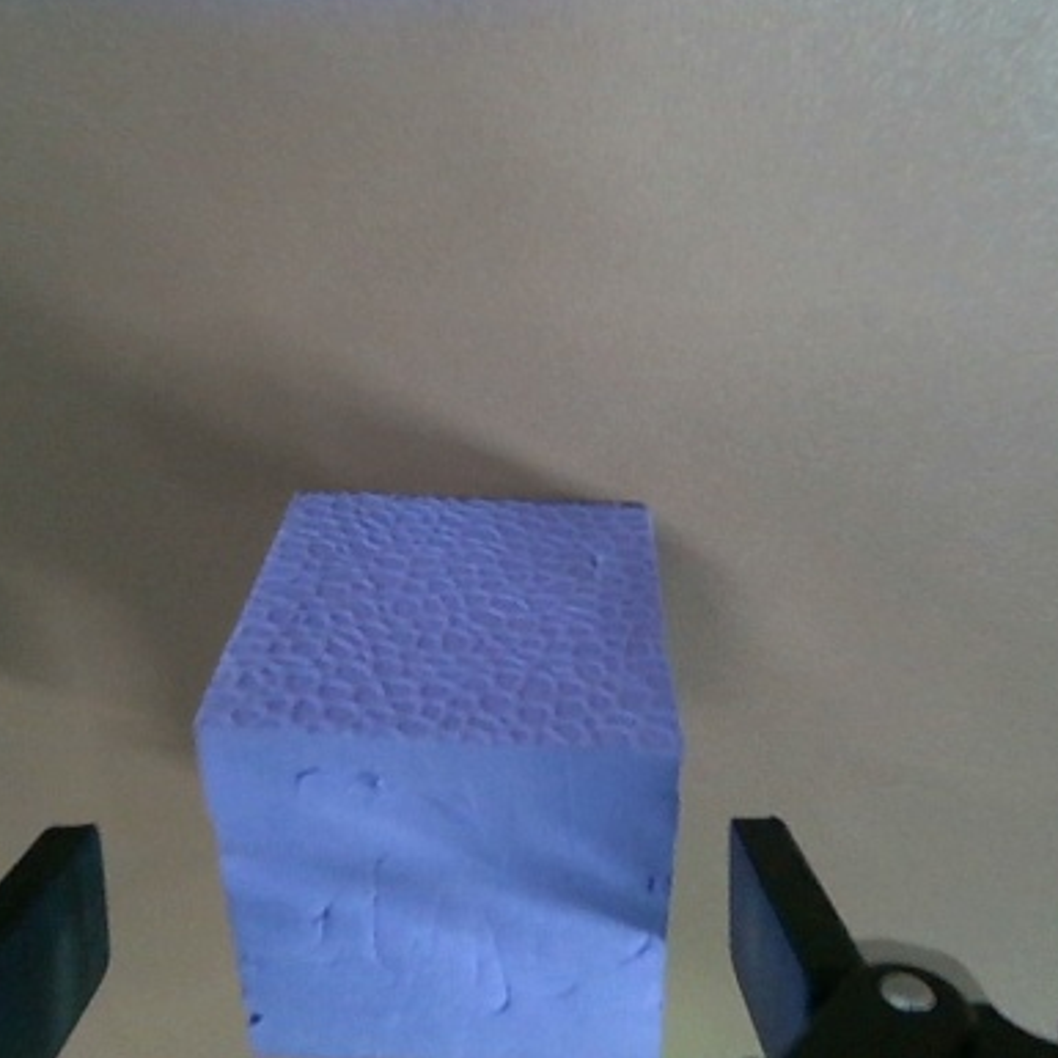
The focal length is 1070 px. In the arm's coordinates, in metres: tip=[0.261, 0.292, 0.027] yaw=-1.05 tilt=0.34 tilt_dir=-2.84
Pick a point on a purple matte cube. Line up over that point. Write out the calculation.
Purple matte cube: pixel (438, 721)
Spot straight below the gripper: (420, 836)
Error right in the image ~ 0.007 m
Error up in the image ~ 0.042 m
Image right, in the arm's axes = (cos(yaw), sin(yaw)) = (cos(-1.05), sin(-1.05)) = (0.498, -0.867)
Image up, in the arm's axes = (-sin(yaw), cos(yaw)) = (0.867, 0.498)
Move = error right * image right + error up * image up = 0.007 * (0.498, -0.867) + 0.042 * (0.867, 0.498) = (0.040, 0.015) m
New position = tip + move = (0.261, 0.292) + (0.040, 0.015) = (0.301, 0.307) m
Length of the move = sqrt(0.040**2 + 0.015**2) = 0.043 m
Lined up already (within 0.02 m)? 0.043 >= 0.02, so no
